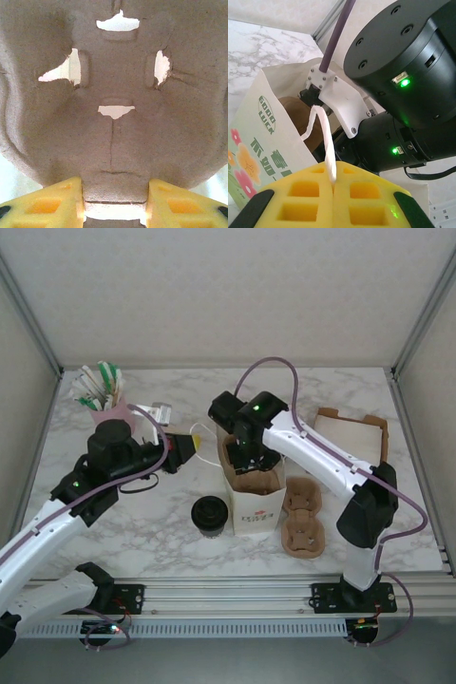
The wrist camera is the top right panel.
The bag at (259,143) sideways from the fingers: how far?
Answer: Left 8.2 centimetres
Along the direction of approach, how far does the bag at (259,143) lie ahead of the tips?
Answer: 9.0 centimetres
